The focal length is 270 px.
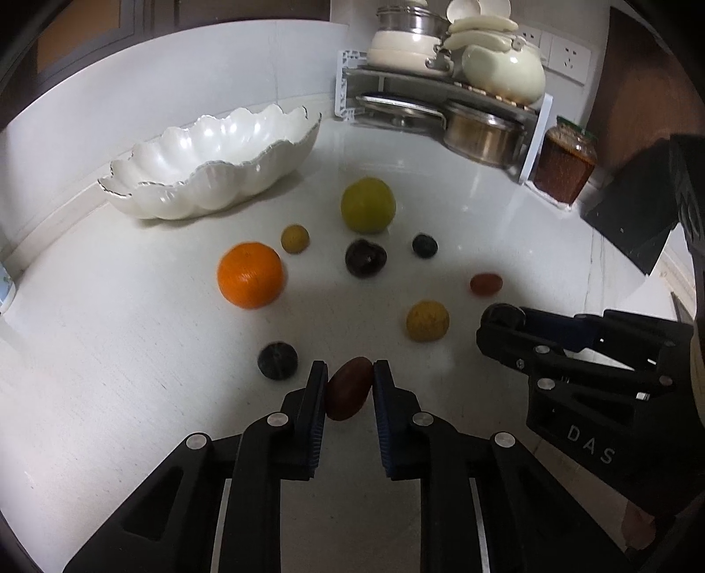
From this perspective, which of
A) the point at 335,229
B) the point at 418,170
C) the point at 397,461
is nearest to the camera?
the point at 397,461

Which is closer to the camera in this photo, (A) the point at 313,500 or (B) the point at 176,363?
(A) the point at 313,500

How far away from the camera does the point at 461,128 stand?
1.205 feet

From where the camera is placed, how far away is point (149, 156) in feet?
0.905

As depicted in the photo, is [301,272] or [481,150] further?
[481,150]

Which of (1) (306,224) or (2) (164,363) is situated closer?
(2) (164,363)

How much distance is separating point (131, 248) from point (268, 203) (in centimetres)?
16.1

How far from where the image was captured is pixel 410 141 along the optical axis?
0.433 metres

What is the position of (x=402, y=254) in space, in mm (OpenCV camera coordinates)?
(44, -36, 218)

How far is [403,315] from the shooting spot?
0.586ft

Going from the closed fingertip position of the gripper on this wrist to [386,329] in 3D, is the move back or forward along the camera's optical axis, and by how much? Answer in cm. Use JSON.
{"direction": "forward", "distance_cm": 4.0}

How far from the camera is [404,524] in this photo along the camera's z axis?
0.097 metres

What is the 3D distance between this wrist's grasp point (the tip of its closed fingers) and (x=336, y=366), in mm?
24

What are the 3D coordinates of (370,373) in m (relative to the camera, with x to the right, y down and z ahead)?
(0.009, 0.032, 0.113)

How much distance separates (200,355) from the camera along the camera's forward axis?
0.151 m

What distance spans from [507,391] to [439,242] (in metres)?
0.142

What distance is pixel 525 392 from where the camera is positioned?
0.466 ft

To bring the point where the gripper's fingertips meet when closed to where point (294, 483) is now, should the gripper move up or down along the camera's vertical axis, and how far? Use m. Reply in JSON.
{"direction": "down", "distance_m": 0.056}

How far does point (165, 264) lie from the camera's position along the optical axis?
0.200m

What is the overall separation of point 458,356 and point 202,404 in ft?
0.519

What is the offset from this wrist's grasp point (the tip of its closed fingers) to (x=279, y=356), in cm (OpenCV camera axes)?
(-3.7, -0.4, 1.1)

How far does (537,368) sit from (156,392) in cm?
20.4

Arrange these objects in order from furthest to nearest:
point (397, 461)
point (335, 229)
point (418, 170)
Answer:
point (418, 170)
point (335, 229)
point (397, 461)

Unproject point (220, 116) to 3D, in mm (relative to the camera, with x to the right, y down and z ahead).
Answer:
(-234, -334, 371)

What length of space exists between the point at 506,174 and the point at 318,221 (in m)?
0.371

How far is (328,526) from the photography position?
0.095 meters

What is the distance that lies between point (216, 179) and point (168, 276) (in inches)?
3.56
